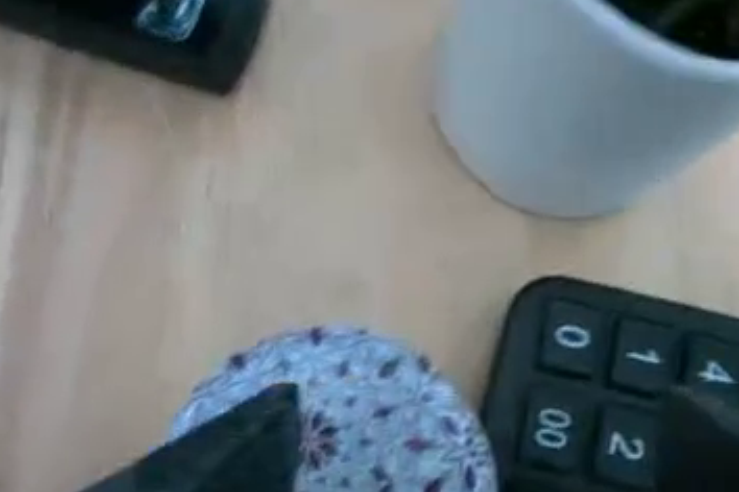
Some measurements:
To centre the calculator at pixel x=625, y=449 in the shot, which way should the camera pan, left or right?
Right
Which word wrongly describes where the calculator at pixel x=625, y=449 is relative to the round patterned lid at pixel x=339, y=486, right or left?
Left
